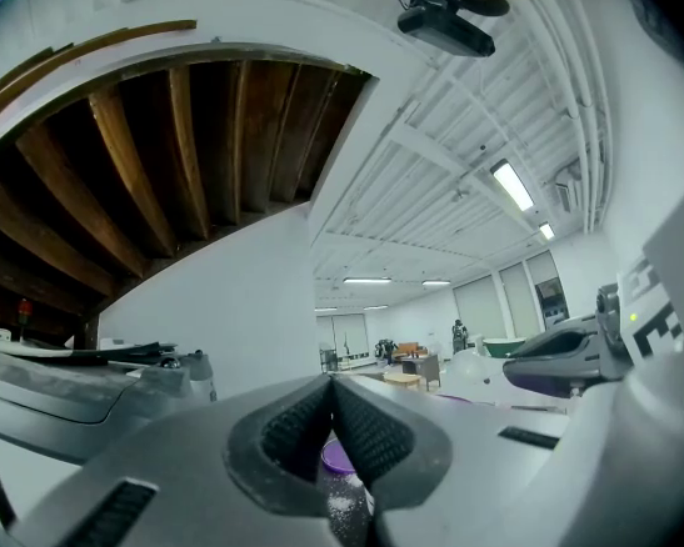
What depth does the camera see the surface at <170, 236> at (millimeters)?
985

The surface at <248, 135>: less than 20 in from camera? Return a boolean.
false

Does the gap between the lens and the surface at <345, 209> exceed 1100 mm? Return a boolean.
true

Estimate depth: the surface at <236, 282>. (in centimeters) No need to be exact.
133

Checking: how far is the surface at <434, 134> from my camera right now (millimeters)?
1380

